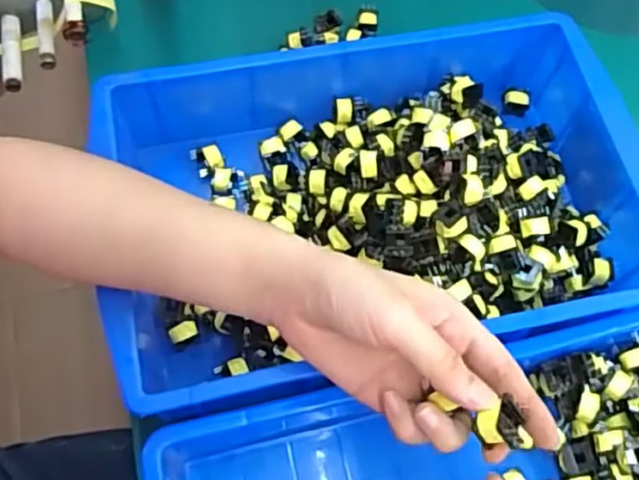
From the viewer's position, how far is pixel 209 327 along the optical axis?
18.92 inches

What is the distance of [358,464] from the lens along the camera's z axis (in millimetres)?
459

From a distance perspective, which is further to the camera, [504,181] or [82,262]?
[504,181]

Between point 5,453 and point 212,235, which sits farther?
point 5,453

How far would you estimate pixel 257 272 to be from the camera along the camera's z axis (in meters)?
0.351

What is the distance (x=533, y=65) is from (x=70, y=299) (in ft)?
3.201

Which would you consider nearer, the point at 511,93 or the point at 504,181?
the point at 504,181

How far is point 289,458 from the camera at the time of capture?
457 millimetres

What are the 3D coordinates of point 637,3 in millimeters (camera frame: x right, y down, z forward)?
(301, -223, 624)

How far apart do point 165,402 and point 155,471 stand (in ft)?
0.150

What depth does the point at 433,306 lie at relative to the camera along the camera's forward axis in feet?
1.095

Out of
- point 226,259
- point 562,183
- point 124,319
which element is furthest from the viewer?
point 562,183

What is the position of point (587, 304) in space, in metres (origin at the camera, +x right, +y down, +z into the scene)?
(0.167, 0.040, 0.419)

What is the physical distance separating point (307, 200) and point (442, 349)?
22.2cm

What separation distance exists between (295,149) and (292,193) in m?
0.037

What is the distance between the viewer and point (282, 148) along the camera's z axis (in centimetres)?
53.5

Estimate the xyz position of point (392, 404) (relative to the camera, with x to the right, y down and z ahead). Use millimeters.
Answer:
(36, 79, 333)

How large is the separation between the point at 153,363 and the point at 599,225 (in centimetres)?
32.7

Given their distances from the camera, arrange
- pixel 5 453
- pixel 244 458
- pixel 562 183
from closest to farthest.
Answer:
pixel 244 458 → pixel 562 183 → pixel 5 453

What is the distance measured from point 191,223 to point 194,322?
0.130 m

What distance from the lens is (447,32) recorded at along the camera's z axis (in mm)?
495

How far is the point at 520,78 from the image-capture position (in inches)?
21.92

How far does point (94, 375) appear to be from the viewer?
125.2cm
